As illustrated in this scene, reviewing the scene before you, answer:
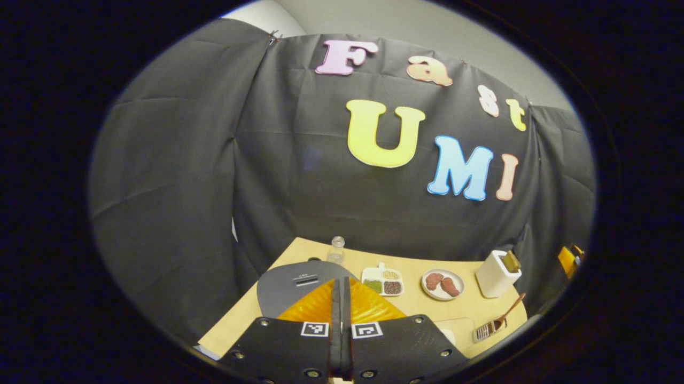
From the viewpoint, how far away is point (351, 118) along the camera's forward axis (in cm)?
68.8

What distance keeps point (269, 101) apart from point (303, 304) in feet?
3.022

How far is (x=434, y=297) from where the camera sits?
1.551 ft

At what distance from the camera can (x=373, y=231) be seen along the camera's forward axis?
2.661ft

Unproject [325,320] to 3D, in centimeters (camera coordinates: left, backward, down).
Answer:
(1.0, -7.4, 8.2)

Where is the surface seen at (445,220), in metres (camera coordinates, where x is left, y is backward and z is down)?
(-0.536, -0.761, 0.141)

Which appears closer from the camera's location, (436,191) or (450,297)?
(450,297)

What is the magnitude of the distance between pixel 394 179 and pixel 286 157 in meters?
0.510

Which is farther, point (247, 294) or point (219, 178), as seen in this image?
point (219, 178)

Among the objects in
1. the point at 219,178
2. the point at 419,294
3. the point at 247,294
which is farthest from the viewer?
the point at 219,178

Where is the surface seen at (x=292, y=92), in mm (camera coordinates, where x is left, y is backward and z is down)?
(246, -665, -582)

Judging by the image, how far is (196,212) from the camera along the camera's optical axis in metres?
0.539

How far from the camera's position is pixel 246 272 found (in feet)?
2.788

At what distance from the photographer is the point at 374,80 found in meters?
0.627

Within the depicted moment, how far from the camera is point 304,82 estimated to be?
0.650 meters

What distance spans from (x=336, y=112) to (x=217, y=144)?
0.576 meters

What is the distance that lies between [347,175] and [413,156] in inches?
12.52

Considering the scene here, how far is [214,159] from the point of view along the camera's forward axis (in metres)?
0.596

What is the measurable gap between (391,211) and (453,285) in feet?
1.647

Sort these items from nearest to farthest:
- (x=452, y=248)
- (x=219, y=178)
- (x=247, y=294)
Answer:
(x=247, y=294)
(x=219, y=178)
(x=452, y=248)

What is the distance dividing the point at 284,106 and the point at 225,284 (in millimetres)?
1128

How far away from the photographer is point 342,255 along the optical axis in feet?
1.904
